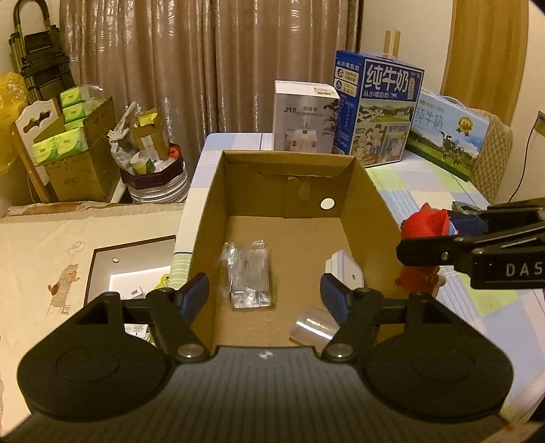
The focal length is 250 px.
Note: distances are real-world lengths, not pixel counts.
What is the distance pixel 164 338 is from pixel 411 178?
2.247 ft

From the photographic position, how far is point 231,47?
4.015 ft

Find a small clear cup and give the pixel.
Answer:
[312,327]

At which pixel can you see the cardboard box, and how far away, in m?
(370, 204), 0.328 m

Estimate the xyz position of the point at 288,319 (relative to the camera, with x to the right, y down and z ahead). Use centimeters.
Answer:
(2.9, 13.4, 30.9)

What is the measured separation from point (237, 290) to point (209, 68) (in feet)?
4.468

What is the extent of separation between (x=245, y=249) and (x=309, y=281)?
10.9 centimetres

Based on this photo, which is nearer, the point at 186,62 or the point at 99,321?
the point at 99,321

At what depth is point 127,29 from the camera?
103.4cm

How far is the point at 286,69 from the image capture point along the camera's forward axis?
133.4cm

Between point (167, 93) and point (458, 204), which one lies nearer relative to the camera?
point (458, 204)

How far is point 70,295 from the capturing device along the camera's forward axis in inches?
22.42

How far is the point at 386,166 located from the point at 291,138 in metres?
0.288

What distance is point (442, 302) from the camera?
0.316 metres

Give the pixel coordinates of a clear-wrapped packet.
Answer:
(248, 274)

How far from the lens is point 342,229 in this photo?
1.422 feet

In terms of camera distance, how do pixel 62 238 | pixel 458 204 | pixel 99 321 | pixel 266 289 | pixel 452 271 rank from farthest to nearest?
pixel 62 238 → pixel 458 204 → pixel 452 271 → pixel 266 289 → pixel 99 321

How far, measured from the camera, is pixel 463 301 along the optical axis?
31.1cm

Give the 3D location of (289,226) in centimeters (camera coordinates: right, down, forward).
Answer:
(4.0, 1.9, 43.8)

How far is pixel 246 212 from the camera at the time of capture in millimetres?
449
